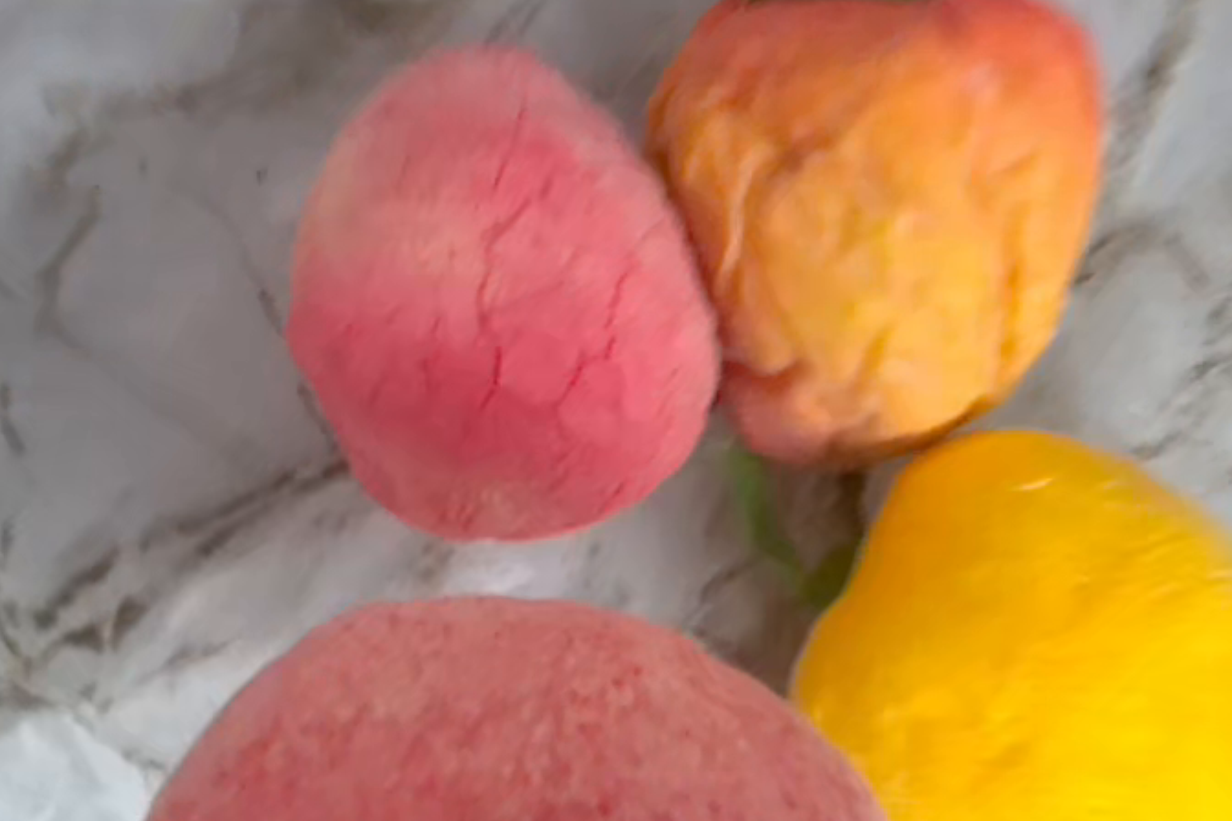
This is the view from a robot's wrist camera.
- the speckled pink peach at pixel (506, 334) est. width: 0.05 metres
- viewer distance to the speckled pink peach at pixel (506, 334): 0.15 metres
